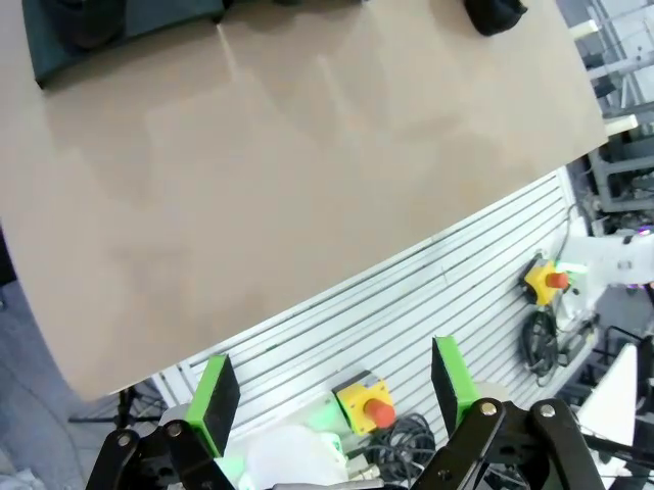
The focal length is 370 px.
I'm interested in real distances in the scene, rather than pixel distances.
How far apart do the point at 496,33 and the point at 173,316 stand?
0.69 metres

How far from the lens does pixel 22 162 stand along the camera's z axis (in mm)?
303

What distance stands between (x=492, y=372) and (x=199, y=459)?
0.80 meters

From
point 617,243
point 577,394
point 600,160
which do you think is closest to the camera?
point 617,243

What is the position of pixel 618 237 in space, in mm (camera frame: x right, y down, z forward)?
(682, -34, 688)

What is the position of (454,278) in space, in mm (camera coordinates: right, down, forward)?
(243, 52, 696)

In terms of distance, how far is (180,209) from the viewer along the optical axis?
378 mm

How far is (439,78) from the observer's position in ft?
1.69

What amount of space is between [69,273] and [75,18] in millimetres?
255

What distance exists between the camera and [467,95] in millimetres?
537

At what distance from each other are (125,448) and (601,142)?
1042 millimetres

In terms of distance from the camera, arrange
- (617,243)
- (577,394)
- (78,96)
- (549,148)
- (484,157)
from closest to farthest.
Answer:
(78,96), (484,157), (549,148), (617,243), (577,394)

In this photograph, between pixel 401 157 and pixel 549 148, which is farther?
pixel 549 148

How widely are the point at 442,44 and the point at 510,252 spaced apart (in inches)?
18.49

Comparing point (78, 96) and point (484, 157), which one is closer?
point (78, 96)

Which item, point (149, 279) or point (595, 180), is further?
point (595, 180)

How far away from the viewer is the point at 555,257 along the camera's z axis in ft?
2.72

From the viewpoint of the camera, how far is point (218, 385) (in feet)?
0.41

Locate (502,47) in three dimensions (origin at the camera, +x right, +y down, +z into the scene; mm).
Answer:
(330, -390, 581)

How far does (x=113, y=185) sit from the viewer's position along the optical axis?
348 millimetres

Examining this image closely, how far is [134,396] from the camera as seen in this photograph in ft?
3.48

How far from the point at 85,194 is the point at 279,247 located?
22.9 centimetres

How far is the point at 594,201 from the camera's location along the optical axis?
2.13 m
